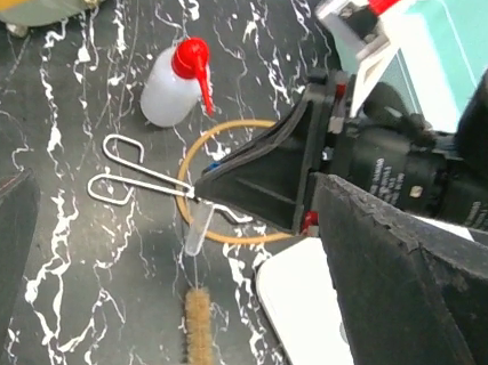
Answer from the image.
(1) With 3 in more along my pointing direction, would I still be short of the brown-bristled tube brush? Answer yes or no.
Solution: yes
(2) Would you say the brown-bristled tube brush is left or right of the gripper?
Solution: right
